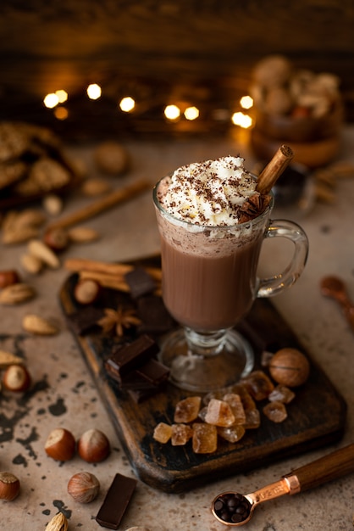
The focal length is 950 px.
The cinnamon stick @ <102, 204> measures one centimetre across.
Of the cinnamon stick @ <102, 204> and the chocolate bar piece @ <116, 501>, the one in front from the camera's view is the chocolate bar piece.
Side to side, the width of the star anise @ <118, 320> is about three centimetres.
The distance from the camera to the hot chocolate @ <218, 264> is fifty-eight centimetres.
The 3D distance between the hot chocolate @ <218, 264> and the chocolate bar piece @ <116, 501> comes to fifteen centimetres.
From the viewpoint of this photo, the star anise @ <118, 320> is sixty-six centimetres away.
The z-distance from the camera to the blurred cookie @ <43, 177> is seventy-nine centimetres.
